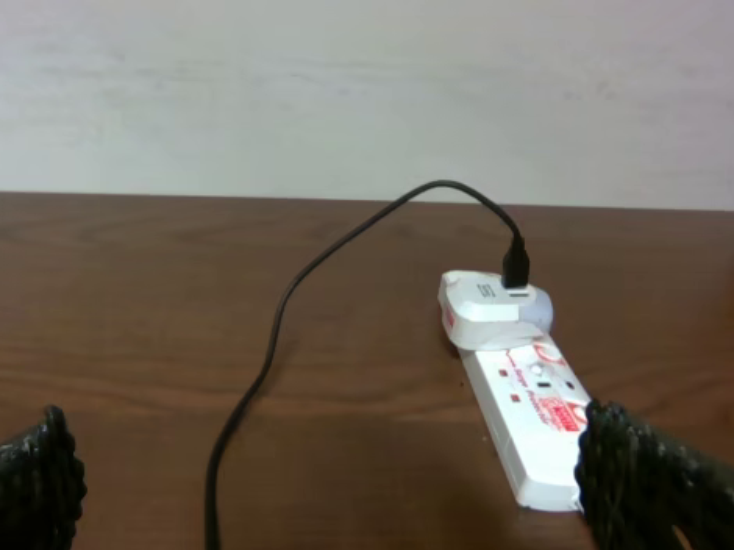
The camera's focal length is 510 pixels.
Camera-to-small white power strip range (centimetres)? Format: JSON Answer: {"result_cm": 30.1}
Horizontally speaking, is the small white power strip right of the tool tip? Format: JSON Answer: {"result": true}
